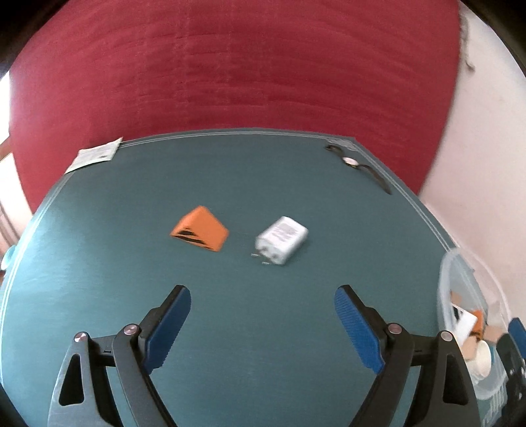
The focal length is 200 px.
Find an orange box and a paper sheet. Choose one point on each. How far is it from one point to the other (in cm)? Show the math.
Orange box: at (200, 229), depth ~ 18.7 cm
Paper sheet: at (103, 153), depth ~ 33.0 cm
Difference in the image plane ~ 35.5 cm
Depth difference = 33.0 - 18.7 = 14.3 cm
Total distance = sqrt(difference in the image plane**2 + depth difference**2) = sqrt(35.5**2 + 14.3**2) = 38.3 cm
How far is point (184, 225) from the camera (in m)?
0.18
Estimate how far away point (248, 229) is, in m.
0.22
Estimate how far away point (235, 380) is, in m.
0.12
